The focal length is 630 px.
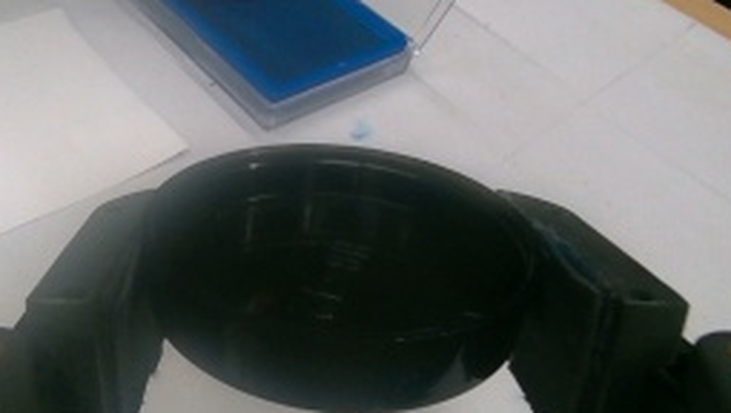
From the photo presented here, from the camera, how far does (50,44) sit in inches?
9.81

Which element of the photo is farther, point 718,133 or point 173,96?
point 718,133

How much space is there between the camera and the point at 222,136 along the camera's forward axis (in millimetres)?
242

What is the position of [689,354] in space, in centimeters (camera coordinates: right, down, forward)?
(3.5, 1.6, 7.3)

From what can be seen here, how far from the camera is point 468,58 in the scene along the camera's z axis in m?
0.327

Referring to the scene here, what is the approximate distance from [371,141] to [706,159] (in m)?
0.169

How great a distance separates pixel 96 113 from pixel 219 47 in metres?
0.058

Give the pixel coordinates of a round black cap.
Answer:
(336, 293)

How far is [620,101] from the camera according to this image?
336 mm

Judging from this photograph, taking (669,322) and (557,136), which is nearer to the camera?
(669,322)

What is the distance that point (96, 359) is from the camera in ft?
0.213

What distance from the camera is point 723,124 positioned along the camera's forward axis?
0.347 m

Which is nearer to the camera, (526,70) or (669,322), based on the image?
(669,322)

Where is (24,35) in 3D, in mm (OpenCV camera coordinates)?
(-145, -73, 248)

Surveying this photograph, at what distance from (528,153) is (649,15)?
186 millimetres

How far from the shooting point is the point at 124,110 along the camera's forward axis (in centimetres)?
23.7

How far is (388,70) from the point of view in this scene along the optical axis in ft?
0.953

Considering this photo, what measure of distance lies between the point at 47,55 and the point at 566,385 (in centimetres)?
24.2
